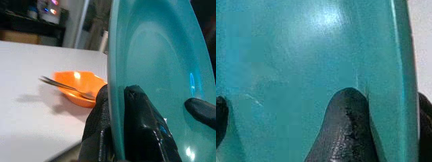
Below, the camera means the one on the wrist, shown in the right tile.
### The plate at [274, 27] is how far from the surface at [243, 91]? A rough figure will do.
I get 2 in.

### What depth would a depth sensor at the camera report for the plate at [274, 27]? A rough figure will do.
Roughly 6 in.

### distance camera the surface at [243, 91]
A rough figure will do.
About 7 in.

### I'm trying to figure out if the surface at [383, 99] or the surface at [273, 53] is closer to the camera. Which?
The surface at [383, 99] is nearer.

